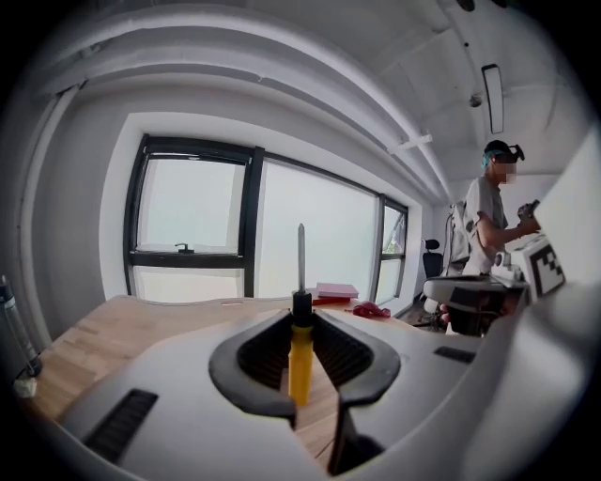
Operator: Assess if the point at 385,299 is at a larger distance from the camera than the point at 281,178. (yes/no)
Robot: yes
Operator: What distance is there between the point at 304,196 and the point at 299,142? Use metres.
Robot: Around 0.51 meters.
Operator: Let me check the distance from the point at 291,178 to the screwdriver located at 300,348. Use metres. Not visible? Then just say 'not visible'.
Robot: That's roughly 1.32 meters.
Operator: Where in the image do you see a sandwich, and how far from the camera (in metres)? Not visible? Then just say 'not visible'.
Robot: not visible
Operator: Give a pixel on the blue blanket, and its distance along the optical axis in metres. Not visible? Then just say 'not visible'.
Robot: not visible
